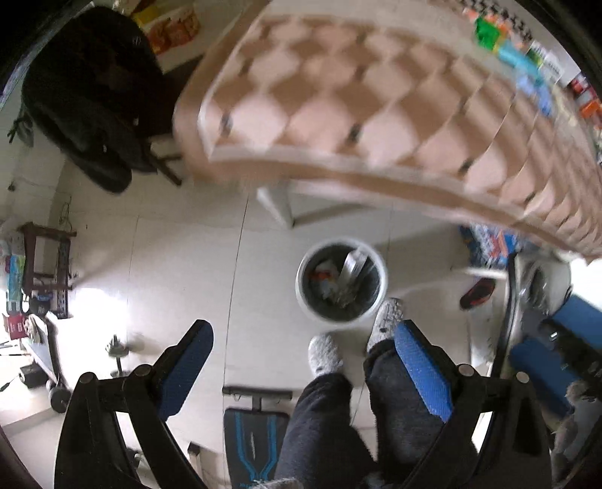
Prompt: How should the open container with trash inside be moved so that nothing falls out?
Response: Grip it firmly by the rim and keep it upright while moving it slowly.

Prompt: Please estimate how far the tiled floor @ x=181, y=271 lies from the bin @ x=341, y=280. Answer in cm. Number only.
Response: 71.7

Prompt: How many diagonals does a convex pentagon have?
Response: A convex pentagon has five diagonals.

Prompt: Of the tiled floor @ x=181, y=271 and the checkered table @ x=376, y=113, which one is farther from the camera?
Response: tiled floor

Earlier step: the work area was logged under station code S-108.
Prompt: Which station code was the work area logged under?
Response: The work area was logged under station code S-108.

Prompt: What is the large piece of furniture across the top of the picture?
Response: A table with a patterned cover

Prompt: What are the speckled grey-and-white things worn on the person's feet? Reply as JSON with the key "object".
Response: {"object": "shoes"}

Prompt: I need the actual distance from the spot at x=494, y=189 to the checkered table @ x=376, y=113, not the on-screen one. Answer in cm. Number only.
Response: 17.0

